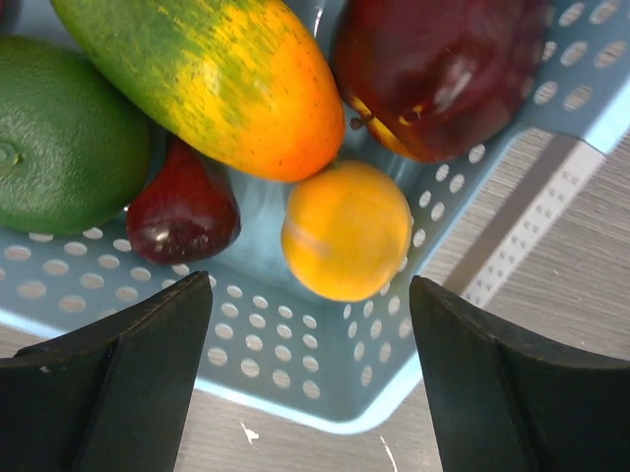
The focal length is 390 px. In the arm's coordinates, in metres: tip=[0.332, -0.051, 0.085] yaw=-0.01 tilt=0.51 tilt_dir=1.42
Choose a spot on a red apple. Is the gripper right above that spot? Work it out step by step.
Red apple: at (436, 74)
Where the gripper would land: (307, 269)
Error right in the picture ≈ 0.039 m
Error up in the picture ≈ 0.074 m
Picture right, in the arm's axes = (cos(yaw), sin(yaw)) = (cos(-0.01), sin(-0.01)) = (1.000, -0.010)
Picture up, in the arm's axes = (-sin(yaw), cos(yaw)) = (0.010, 1.000)
Move = error right × picture right + error up × picture up = 0.039 × (1.000, -0.010) + 0.074 × (0.010, 1.000) = (0.040, 0.074) m
Target = tip + move = (0.332, -0.051) + (0.040, 0.074) = (0.372, 0.023) m
Length of the move = √(0.040² + 0.074²) = 0.084 m
Lined up (within 0.02 m)? 0.084 ≥ 0.02, so no
